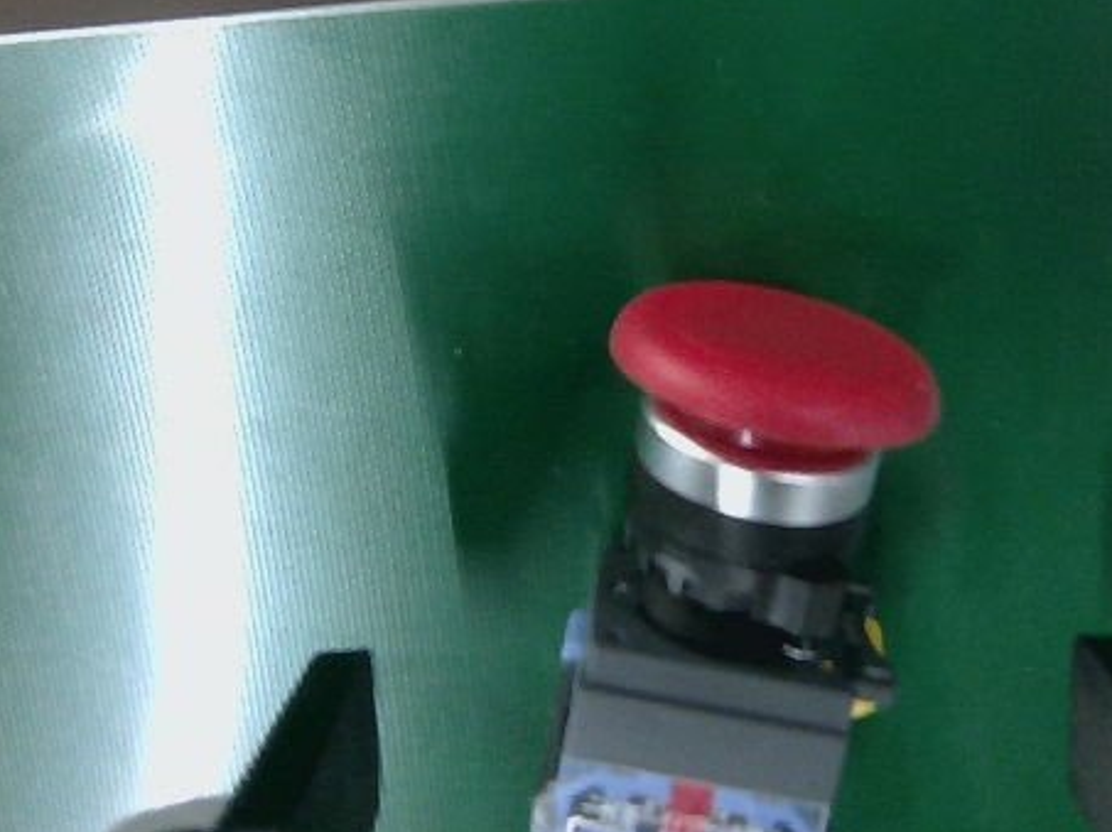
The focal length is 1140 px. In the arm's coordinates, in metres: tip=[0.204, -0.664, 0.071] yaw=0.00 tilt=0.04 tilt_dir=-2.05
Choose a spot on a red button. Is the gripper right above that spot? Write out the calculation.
Red button: at (803, 379)
Where the gripper would land: (714, 666)
Gap right in the picture: about 0.010 m
Gap up in the picture: about 0.045 m
Picture right, in the arm's axes = (cos(yaw), sin(yaw)) = (cos(0.00), sin(0.00)) = (1.000, 0.000)
Picture up, in the arm's axes = (-sin(yaw), cos(yaw)) = (0.000, 1.000)
Move = gap right * picture right + gap up * picture up = 0.010 * (1.000, 0.000) + 0.045 * (0.000, 1.000) = (0.010, 0.045) m
Target = tip + move = (0.204, -0.664) + (0.010, 0.045) = (0.214, -0.619) m
Length of the move = sqrt(0.010^2 + 0.045^2) = 0.046 m
Lined up (within 0.02 m)? 0.046 >= 0.02, so no
